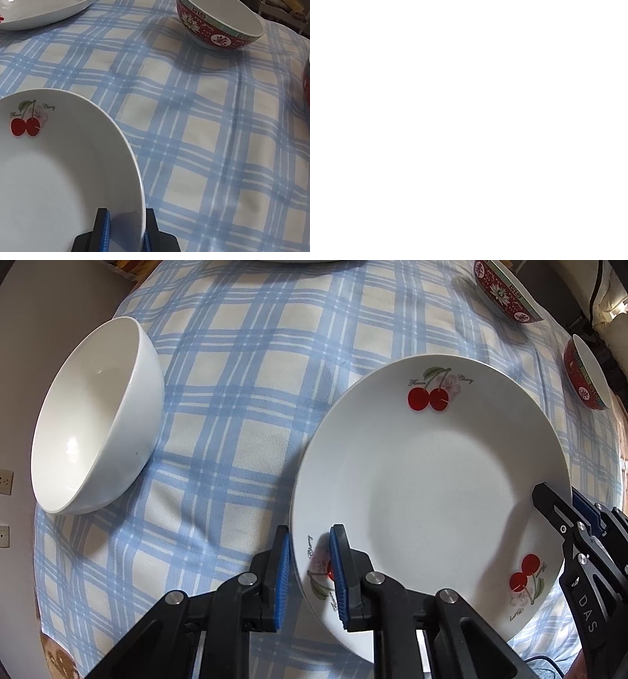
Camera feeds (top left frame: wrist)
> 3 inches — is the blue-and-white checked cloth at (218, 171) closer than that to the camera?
No
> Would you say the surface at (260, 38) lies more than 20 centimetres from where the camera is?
Yes
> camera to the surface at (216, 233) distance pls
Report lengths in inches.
It's roughly 5.9 inches from the lens.
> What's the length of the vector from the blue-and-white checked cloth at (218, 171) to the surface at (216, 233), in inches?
That's roughly 1.9 inches.
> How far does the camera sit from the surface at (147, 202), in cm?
It's about 15.6 centimetres away.
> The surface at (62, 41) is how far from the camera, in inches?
Somewhere near 9.4 inches.
